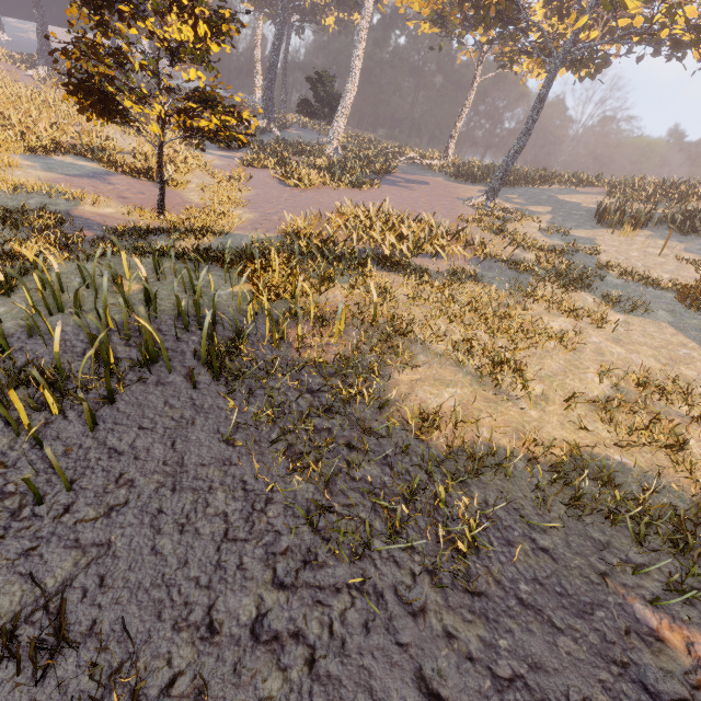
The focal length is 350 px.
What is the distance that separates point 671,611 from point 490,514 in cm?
186

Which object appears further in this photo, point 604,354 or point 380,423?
point 604,354

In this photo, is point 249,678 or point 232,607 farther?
point 232,607

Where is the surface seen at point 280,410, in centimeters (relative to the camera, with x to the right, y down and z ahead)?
(-109, 93, 547)

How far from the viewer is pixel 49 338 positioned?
6207 millimetres

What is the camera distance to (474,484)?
469cm

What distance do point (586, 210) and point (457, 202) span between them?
764cm

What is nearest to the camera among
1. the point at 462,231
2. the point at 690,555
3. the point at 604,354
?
the point at 690,555

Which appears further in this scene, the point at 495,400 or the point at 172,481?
the point at 495,400

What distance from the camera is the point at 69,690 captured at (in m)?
2.71

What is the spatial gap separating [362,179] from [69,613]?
80.6 ft

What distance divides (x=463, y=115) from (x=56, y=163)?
30703mm

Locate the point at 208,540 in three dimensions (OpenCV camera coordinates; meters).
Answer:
(-1.51, 2.03, 3.74)

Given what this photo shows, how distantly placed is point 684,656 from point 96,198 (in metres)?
17.7

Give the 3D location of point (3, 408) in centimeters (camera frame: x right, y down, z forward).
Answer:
(-424, 70, 429)

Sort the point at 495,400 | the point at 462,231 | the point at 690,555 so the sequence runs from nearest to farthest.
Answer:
the point at 690,555 → the point at 495,400 → the point at 462,231

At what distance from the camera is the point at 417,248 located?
12703mm

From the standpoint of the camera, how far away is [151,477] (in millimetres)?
4270

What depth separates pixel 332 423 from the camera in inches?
211

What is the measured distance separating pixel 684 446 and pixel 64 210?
670 inches

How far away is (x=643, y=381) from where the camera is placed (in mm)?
6777

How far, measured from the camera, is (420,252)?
1290 centimetres

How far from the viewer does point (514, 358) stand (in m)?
7.18
